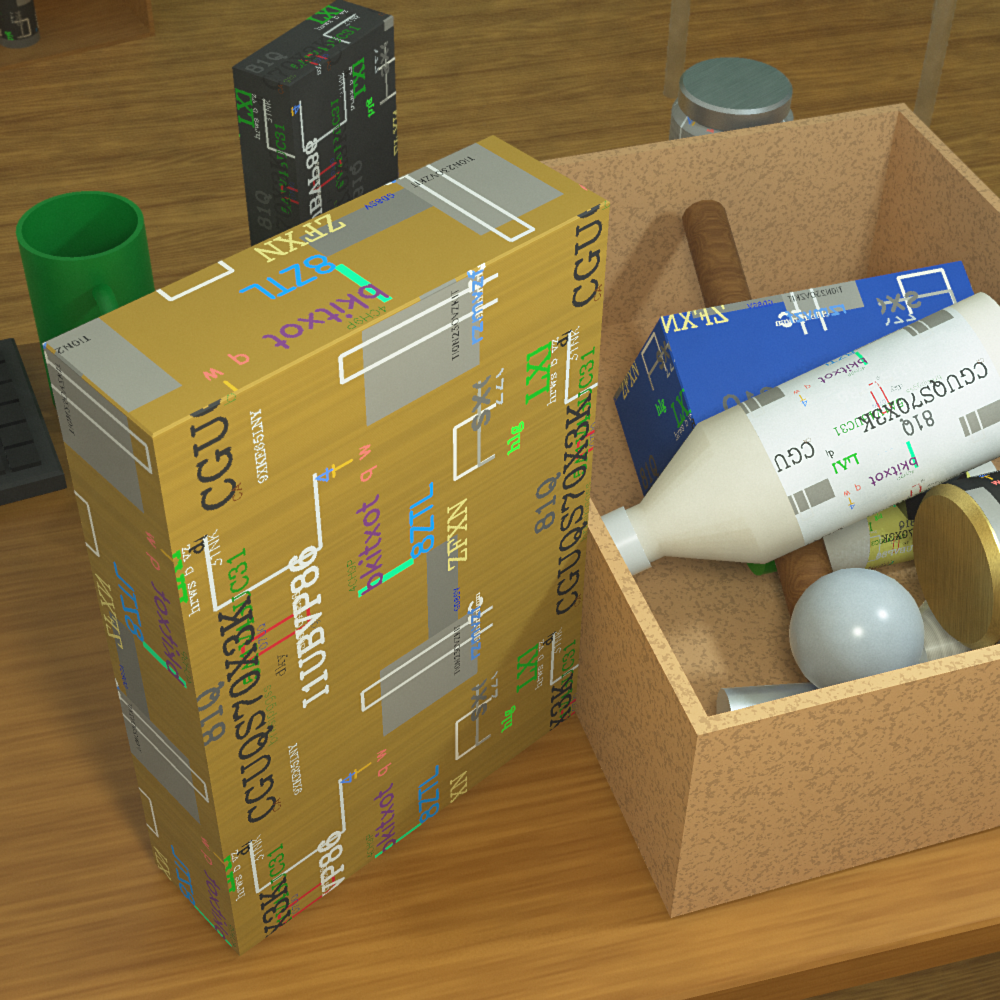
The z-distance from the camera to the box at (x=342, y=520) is 57.5cm.
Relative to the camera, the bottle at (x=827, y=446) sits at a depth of 69.9cm.
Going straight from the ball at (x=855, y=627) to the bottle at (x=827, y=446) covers 7.7cm.
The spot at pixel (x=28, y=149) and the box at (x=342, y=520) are 202.8cm apart.
